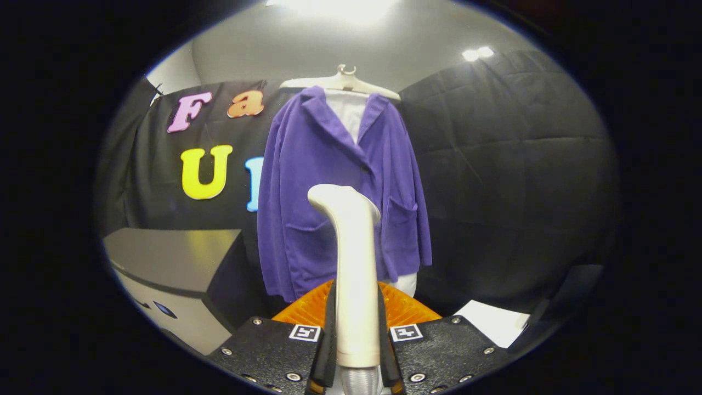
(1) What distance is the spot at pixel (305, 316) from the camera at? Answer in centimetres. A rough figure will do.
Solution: about 8 centimetres
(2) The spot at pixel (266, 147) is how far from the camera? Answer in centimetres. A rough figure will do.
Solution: about 35 centimetres
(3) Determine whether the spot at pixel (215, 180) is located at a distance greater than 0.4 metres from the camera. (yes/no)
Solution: yes
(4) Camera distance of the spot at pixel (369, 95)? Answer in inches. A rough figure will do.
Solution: about 17 inches
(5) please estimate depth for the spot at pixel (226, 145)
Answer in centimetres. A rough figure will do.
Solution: about 72 centimetres
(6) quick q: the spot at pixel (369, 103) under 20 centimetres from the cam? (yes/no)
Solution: no
